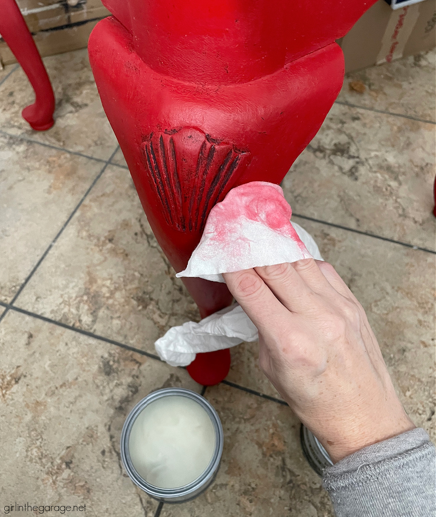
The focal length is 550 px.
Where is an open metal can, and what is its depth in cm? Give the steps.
Location: (196, 483)
Endpoints: (168, 387), (179, 501)
Size in the image = √((179 - 168)² + (501 - 387)²) = 115 px
Actual size ≈ 10.9 cm
Depth = focal length · actual size / size in the image = 550 · 10.9 / 115 = 52.1 cm
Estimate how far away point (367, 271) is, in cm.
70.4
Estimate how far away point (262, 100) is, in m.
0.341
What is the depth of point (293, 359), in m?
0.351
